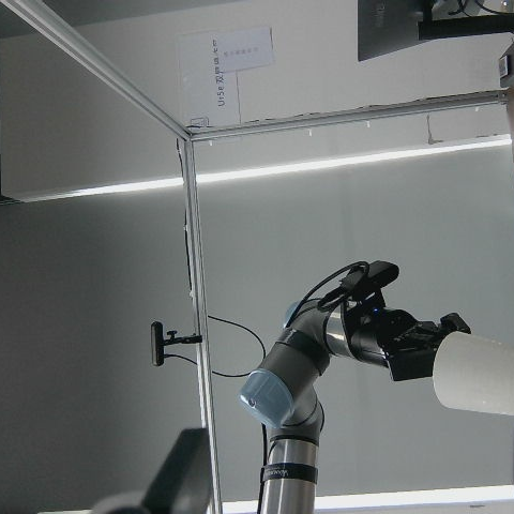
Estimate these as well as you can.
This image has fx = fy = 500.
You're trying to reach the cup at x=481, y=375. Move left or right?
Looks like right.

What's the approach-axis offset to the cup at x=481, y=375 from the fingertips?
Roughly 12.8 in ahead of the tips.

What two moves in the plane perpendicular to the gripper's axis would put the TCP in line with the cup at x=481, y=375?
It's 5.7 in to the right and 3.5 in down.

